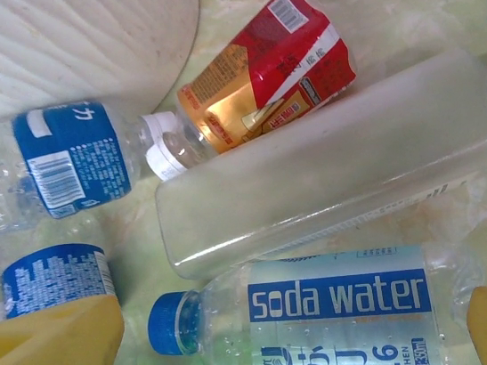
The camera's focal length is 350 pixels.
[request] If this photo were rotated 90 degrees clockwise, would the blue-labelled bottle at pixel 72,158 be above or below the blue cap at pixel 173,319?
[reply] above
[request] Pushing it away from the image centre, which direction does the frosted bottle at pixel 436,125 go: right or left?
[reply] right
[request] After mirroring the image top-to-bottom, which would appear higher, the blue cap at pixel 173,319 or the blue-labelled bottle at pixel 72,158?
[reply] the blue cap
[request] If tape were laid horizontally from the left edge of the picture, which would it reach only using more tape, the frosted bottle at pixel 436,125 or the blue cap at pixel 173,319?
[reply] the frosted bottle
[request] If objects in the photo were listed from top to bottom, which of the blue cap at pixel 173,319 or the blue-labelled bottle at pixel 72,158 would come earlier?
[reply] the blue-labelled bottle
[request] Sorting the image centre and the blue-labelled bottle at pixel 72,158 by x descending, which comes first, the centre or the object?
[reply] the centre
